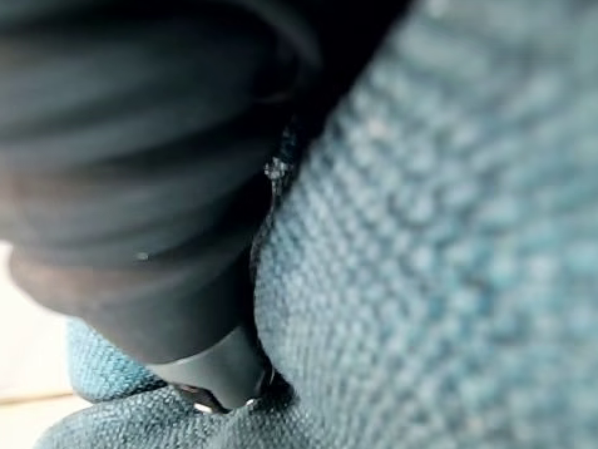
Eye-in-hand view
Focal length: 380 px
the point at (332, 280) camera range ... 66 mm.
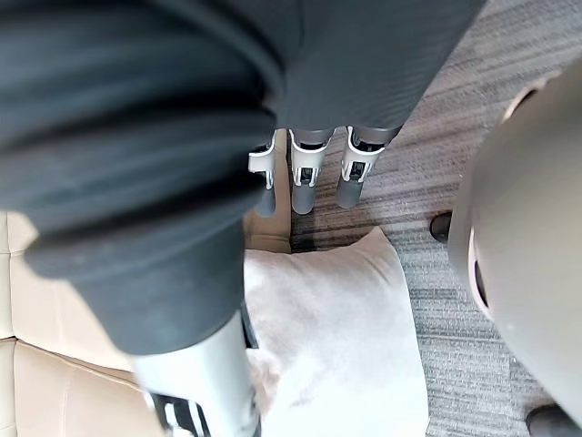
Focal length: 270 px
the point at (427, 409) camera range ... 534 mm.
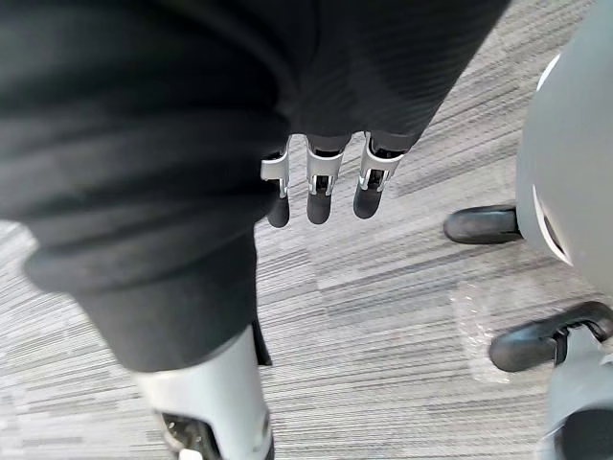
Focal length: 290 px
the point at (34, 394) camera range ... 949 mm.
